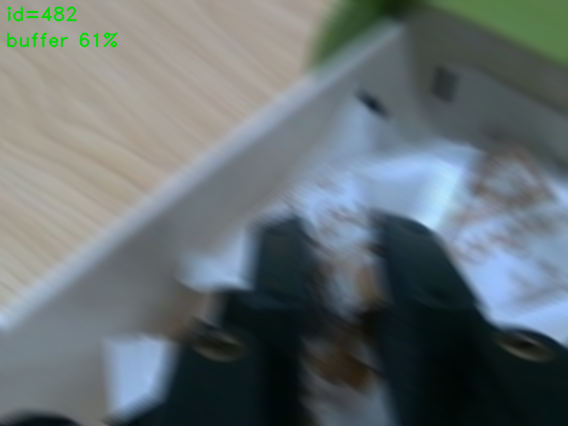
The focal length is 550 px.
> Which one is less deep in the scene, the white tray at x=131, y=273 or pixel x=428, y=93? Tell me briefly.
Looks like the white tray at x=131, y=273.
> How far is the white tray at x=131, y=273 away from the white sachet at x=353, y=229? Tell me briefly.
Around 4.2cm, point to point.
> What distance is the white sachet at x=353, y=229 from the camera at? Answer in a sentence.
It's roughly 9.4cm from the lens.
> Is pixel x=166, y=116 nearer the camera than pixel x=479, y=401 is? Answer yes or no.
No
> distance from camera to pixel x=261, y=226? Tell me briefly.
Depth: 9.5cm.
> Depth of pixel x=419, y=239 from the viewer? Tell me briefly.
Around 8.8cm.
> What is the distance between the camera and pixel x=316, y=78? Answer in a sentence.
I'd estimate 11.0cm.
